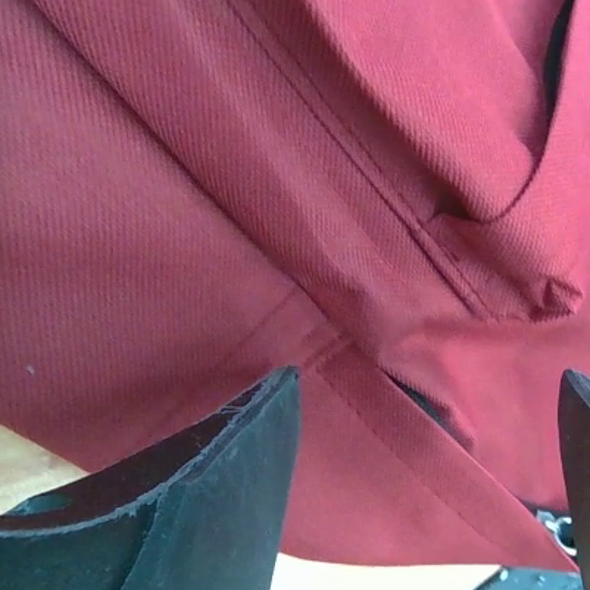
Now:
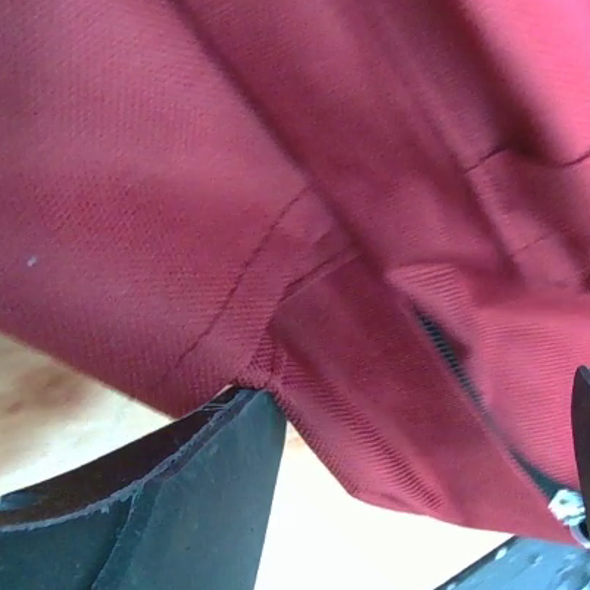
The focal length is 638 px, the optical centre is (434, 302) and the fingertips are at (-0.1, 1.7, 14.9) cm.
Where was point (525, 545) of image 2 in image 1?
[522, 569]
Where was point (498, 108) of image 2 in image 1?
[428, 181]
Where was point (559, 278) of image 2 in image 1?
[509, 312]
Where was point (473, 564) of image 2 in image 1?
[476, 588]
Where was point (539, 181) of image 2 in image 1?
[473, 236]
